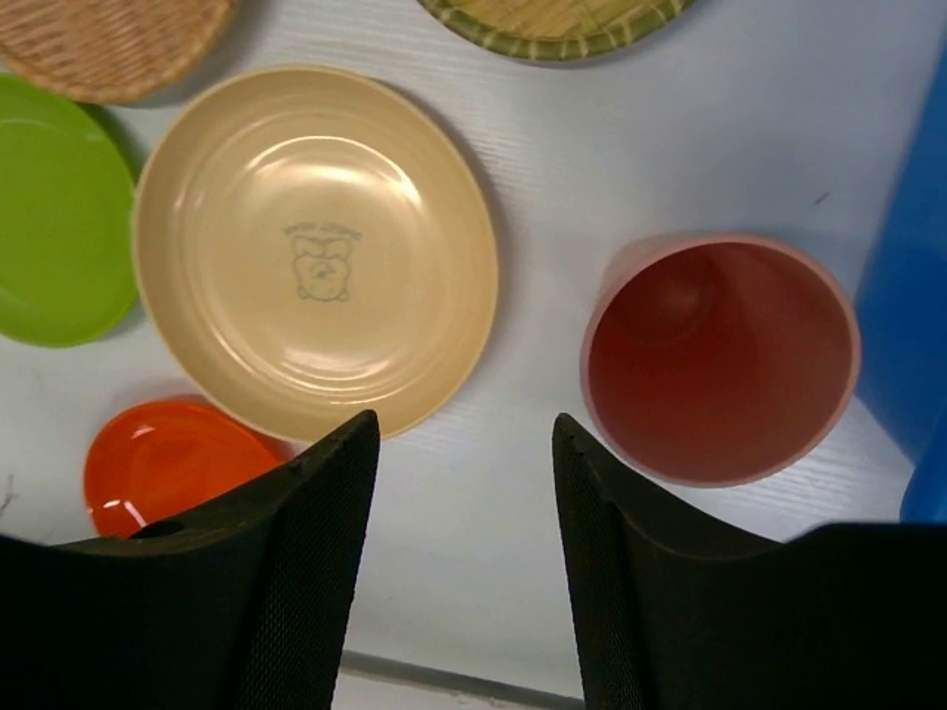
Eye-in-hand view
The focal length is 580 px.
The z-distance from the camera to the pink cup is 26.6 cm.
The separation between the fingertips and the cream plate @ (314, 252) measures 20.8 cm.
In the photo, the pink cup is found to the right of the gripper.
